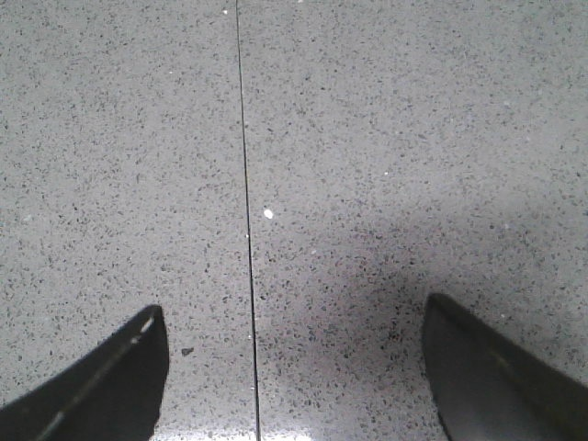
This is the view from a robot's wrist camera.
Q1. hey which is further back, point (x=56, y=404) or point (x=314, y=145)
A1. Point (x=314, y=145)

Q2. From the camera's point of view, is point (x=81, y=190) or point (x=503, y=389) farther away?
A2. Point (x=81, y=190)

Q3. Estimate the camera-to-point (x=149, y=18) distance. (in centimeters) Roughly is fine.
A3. 36 cm

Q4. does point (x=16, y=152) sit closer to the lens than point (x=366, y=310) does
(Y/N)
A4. N

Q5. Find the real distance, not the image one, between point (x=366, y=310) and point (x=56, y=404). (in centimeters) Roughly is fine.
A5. 22 cm

